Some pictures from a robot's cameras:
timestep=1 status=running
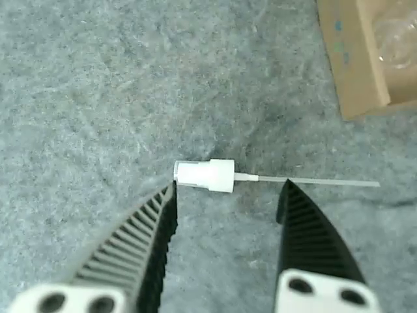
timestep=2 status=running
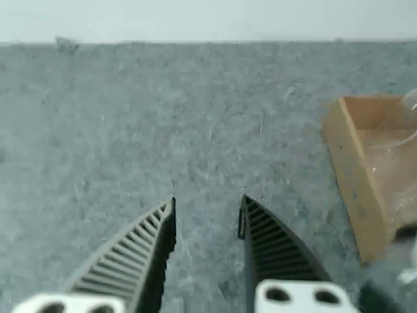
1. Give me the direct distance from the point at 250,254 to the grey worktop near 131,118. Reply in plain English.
Around 23.5 centimeters, point to point.
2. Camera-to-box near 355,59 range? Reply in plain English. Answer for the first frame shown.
17.2 centimeters, roughly.
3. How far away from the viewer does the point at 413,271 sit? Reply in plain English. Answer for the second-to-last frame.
About 19.5 centimeters.
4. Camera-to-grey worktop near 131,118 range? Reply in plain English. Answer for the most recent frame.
That's 29.8 centimeters.
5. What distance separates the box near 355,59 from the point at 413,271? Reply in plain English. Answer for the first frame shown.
It's about 14.4 centimeters.
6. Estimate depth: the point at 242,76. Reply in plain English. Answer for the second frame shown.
It's 33.0 centimeters away.
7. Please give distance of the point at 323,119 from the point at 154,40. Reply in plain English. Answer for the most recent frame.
Roughly 23.2 centimeters in a straight line.
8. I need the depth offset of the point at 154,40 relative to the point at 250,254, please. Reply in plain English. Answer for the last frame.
My estimate is 28.6 centimeters.
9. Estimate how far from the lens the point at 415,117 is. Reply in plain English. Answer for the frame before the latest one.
The camera is 19.7 centimeters from the point at 415,117.
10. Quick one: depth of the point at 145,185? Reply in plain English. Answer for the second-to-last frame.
20.3 centimeters from the camera.
